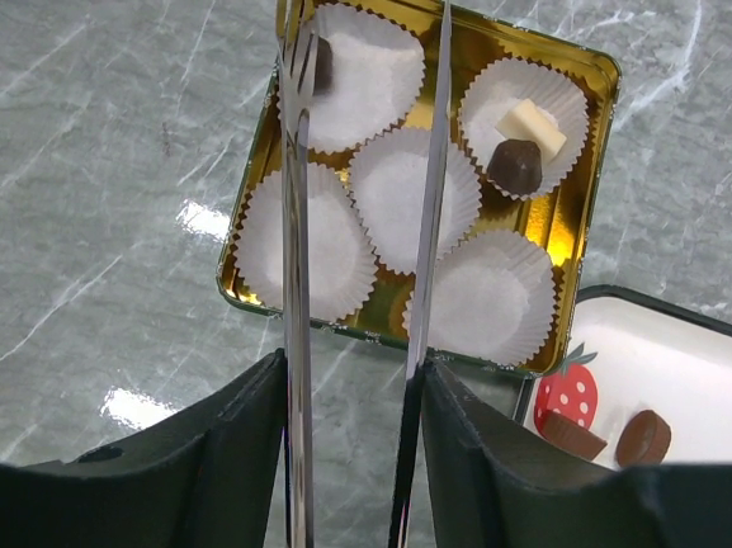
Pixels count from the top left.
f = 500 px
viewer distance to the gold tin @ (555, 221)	26.5 cm
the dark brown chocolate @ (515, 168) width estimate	2.9 cm
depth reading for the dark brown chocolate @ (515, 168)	26.9 cm
